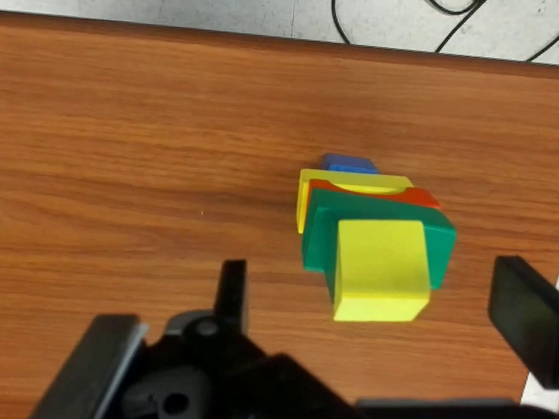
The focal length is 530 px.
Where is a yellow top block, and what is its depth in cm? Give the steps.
Location: (382, 264)
Edge pixels: (381, 220), (381, 321)
Span in pixels = 321 - 220 = 101 px
Physical span ~ 3.2 cm
Depth = focal length * physical span / span in pixels = 530 * 3.2 / 101 = 16.8 cm
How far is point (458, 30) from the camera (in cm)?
97.1
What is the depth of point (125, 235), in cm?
33.7
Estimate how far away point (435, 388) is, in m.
0.370
